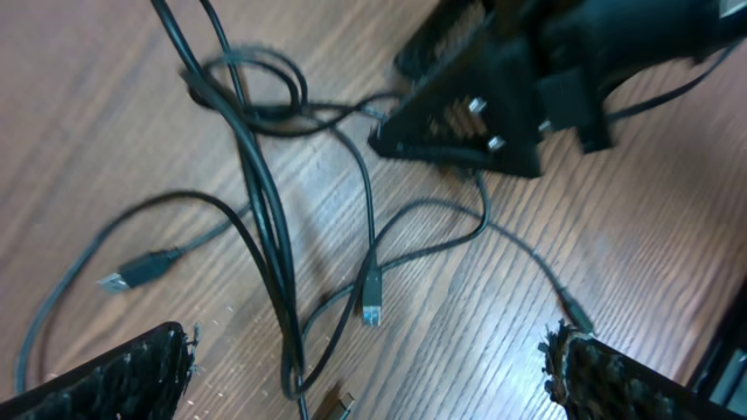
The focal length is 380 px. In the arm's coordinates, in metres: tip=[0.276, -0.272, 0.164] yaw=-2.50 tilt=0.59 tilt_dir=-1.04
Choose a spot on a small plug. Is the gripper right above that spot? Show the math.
Small plug: at (146, 268)
Going straight down, the gripper lands at: (354, 289)
Error right in the image: about -0.132 m
Error up in the image: about 0.014 m
Image right, in the arm's axes = (cos(yaw), sin(yaw)) = (cos(-2.50), sin(-2.50)) = (-0.801, -0.598)
Image up, in the arm's axes = (-sin(yaw), cos(yaw)) = (0.598, -0.801)
Move = error right * image right + error up * image up = -0.132 * (-0.801, -0.598) + 0.014 * (0.598, -0.801) = (0.114, 0.068) m
Target = tip + move = (0.276, -0.272) + (0.114, 0.068) = (0.390, -0.204) m
Length of the move = sqrt(0.114^2 + 0.068^2) = 0.133 m
Lined up (within 0.02 m)? 0.133 >= 0.02, so no
